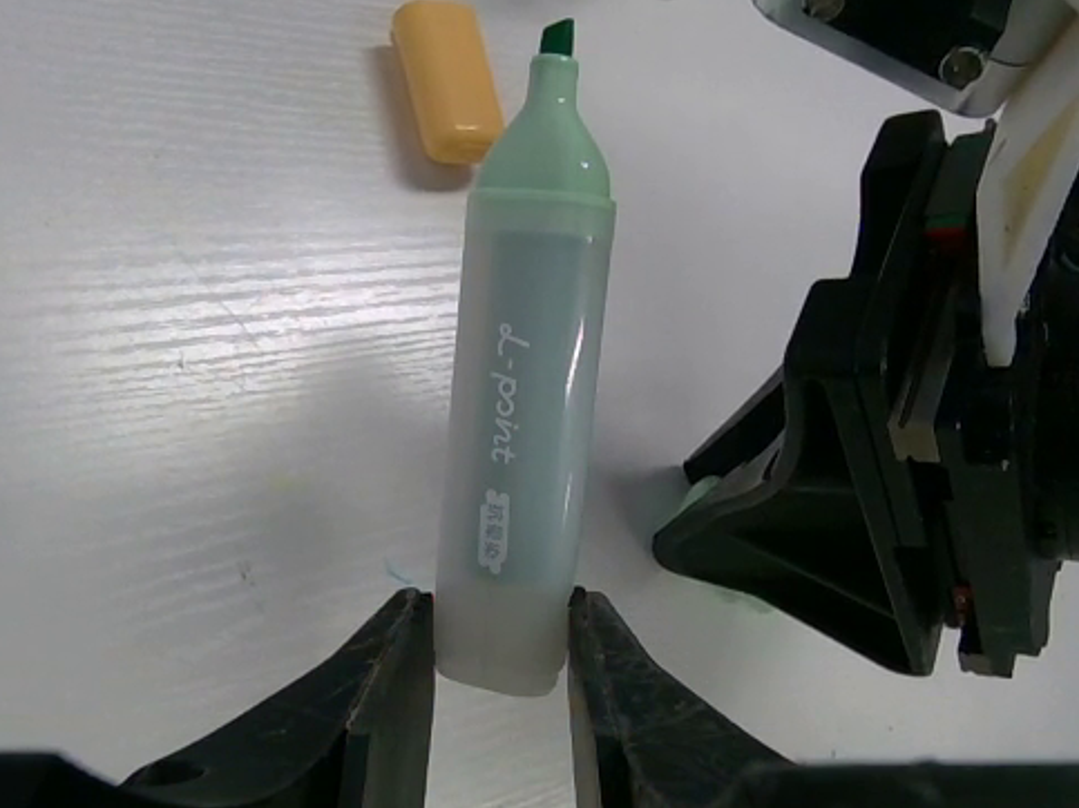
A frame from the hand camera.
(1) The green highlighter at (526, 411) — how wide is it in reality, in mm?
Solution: About 22 mm
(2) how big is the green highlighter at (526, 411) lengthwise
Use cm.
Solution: About 10.2 cm
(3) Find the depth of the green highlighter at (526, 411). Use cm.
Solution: About 13.0 cm
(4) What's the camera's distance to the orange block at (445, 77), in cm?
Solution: About 22.3 cm
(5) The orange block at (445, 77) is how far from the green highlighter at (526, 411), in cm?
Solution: About 13.6 cm
